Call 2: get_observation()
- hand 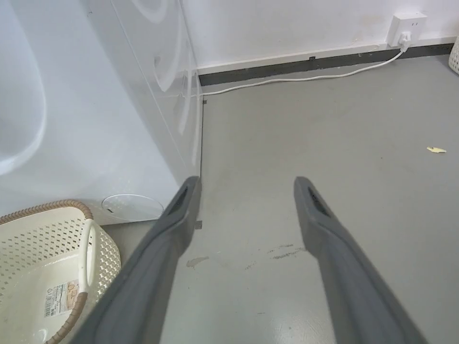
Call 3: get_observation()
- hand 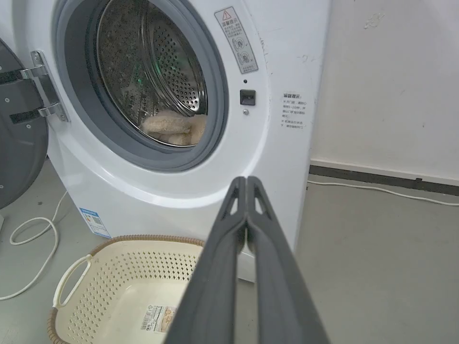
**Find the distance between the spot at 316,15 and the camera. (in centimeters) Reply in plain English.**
Seen from the camera, the spot at 316,15 lies at a depth of 27.0 cm.

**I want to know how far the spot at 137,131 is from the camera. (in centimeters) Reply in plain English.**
Measured from the camera, the spot at 137,131 is 60.7 cm away.

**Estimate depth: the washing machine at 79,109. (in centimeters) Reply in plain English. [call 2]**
Measured from the camera, the washing machine at 79,109 is 31.8 cm away.

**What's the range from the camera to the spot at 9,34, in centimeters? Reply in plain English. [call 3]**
The spot at 9,34 is at a depth of 46.3 cm.

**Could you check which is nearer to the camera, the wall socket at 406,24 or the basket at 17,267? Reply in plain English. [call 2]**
Comparing the wall socket at 406,24 with the basket at 17,267, the nearer to the camera is the basket.

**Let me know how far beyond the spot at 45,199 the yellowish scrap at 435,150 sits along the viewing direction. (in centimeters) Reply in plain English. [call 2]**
The extra depth of the yellowish scrap at 435,150 over the spot at 45,199 is 15.1 cm.

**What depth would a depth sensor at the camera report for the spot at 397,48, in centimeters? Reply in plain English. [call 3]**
The z-distance from the camera to the spot at 397,48 is 66.6 cm.

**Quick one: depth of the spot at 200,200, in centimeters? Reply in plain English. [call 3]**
The estimated depth of the spot at 200,200 from the camera is 50.9 cm.

